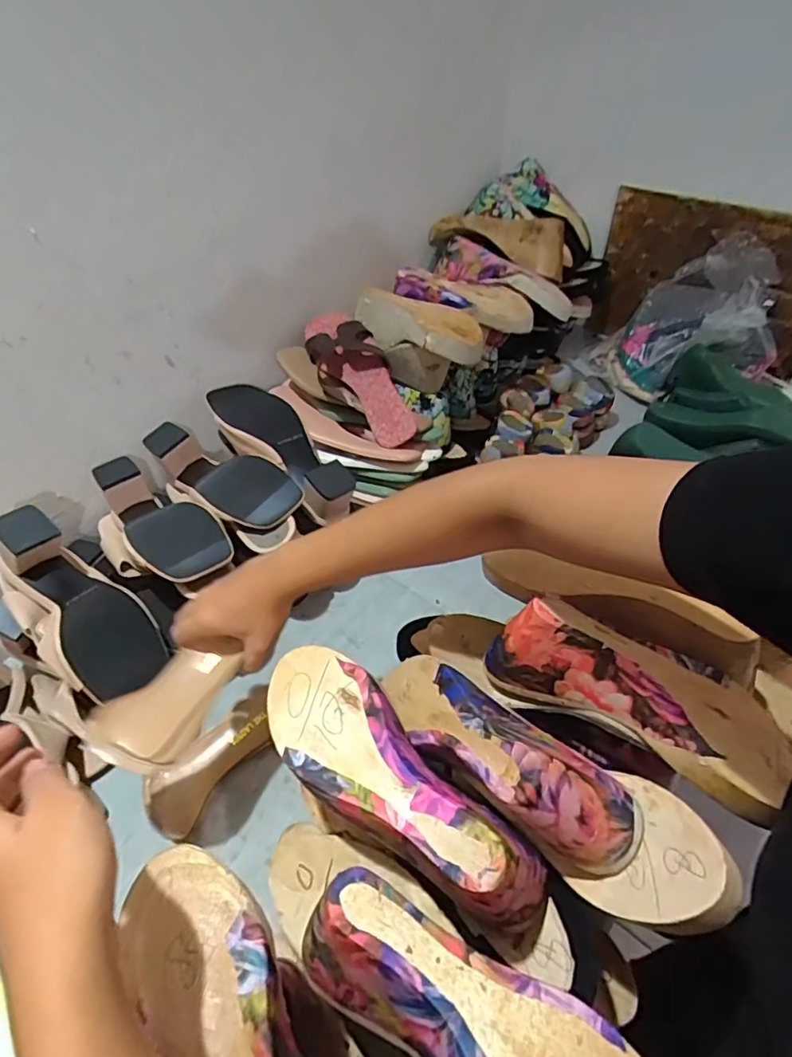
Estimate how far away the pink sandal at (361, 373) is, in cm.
78.0
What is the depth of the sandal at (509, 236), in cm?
93.3
